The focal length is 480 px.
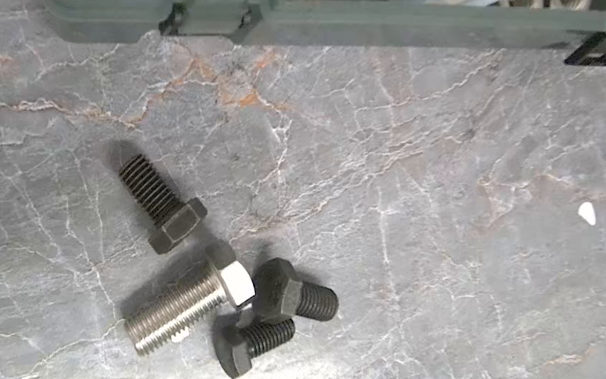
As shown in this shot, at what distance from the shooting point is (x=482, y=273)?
25.6cm

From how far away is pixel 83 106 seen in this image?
6.52 inches

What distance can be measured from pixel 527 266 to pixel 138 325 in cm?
19.2

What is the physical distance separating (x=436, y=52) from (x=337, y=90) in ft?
0.171

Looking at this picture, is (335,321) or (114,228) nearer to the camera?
(114,228)

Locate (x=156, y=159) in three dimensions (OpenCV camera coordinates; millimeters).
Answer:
(-56, -11, 180)

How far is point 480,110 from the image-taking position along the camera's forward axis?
10.02 inches

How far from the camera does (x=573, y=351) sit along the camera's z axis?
0.285 metres

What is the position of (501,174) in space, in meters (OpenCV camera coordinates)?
(0.088, -0.006, 0.261)

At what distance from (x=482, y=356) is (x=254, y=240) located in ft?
0.421

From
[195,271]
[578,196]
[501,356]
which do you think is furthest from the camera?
[578,196]

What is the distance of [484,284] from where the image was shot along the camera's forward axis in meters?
0.257

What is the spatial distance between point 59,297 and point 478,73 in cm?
20.8

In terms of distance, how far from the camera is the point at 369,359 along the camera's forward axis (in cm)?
22.7

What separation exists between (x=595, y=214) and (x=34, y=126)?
272 mm

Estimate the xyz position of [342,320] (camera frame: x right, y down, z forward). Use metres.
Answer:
(0.015, 0.053, 0.220)

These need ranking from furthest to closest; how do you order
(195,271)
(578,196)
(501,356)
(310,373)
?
(578,196)
(501,356)
(310,373)
(195,271)

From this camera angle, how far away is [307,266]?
0.211m

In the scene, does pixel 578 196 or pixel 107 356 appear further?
pixel 578 196

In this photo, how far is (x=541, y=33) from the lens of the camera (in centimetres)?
22.3

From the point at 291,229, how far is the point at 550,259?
14.0 centimetres

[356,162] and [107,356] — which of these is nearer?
[107,356]

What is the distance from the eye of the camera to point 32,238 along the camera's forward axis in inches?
6.16
